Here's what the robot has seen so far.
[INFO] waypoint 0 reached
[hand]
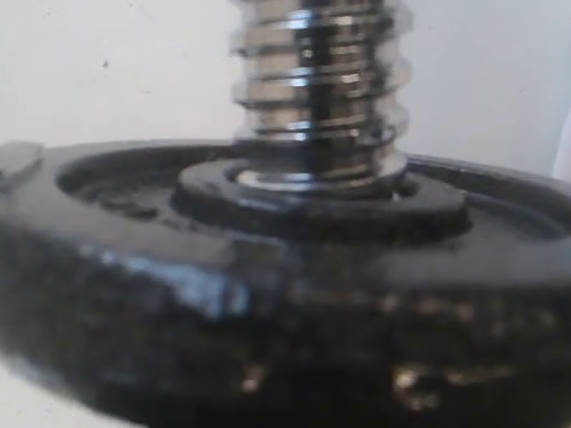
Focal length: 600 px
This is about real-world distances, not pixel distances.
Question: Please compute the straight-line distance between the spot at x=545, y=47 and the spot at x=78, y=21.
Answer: 0.120 meters.

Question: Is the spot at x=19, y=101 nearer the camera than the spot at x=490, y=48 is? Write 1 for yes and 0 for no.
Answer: 0

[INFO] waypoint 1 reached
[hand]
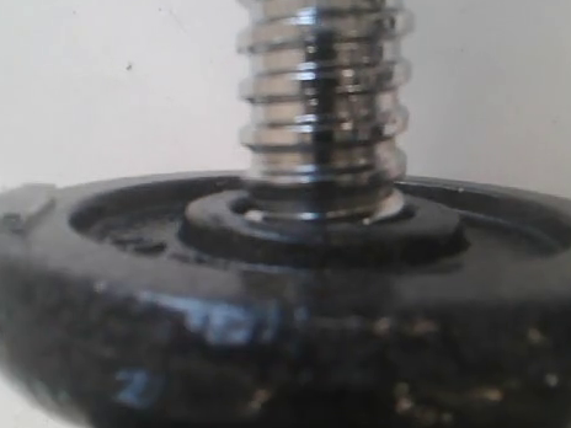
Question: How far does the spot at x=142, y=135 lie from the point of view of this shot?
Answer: 0.161 meters.

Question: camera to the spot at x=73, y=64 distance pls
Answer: 0.164 meters.

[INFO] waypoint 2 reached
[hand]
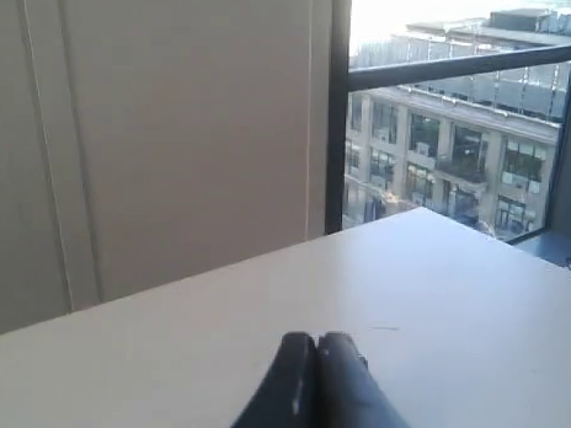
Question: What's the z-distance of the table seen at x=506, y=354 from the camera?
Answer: 0.696 meters.

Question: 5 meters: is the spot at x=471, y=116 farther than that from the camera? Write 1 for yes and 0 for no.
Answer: 0

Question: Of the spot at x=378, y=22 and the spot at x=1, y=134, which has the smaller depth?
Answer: The spot at x=1, y=134.

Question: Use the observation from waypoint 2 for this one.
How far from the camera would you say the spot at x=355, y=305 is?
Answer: 0.807 meters.

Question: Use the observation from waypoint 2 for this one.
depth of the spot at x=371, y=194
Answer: 2.423 meters.

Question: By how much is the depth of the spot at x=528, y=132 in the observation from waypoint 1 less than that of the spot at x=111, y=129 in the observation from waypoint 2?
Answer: 0.878 meters.

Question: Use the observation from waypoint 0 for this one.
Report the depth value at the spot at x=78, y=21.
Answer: 0.166 meters.

